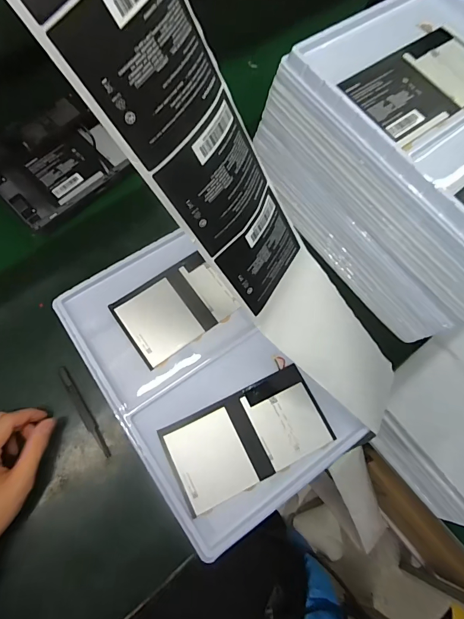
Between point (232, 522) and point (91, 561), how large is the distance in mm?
150

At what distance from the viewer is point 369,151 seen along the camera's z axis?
0.37m

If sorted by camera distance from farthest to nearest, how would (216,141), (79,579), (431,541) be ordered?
(431,541) > (79,579) > (216,141)

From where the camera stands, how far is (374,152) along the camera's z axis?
36.9 centimetres

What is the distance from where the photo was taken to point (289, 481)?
40.3cm

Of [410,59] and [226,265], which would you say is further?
[410,59]

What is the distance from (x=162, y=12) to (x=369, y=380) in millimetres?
398

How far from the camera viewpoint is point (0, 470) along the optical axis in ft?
1.04

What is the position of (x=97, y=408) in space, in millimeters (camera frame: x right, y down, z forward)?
(-156, 112, 400)

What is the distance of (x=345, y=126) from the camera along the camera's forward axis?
0.38m

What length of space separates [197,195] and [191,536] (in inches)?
12.86

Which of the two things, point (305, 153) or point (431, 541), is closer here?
point (305, 153)

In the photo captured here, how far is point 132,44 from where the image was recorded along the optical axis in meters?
0.17

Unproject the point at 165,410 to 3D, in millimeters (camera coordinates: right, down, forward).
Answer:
(-77, 110, 397)

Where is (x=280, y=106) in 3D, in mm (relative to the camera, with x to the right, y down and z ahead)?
(51, -233, 420)

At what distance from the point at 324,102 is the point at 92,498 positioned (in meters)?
0.47

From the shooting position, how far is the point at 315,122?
400 millimetres

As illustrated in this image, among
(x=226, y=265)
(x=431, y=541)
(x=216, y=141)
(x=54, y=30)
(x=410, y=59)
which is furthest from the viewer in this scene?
(x=431, y=541)

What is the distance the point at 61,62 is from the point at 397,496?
1.00m

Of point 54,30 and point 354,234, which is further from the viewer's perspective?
point 354,234

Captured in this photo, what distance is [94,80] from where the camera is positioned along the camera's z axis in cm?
16.8

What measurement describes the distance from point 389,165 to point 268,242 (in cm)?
15.7

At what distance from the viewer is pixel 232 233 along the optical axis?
269mm
